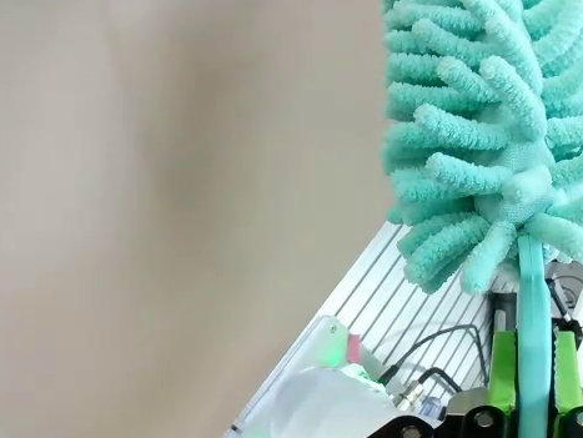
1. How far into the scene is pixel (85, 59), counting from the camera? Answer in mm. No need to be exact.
318 millimeters
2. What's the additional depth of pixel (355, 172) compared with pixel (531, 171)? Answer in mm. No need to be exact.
371 millimeters
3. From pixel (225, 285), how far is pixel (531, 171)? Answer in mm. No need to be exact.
299 millimeters
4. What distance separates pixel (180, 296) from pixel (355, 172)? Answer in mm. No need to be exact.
239 millimeters
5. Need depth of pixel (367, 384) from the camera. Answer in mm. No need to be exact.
550 millimeters
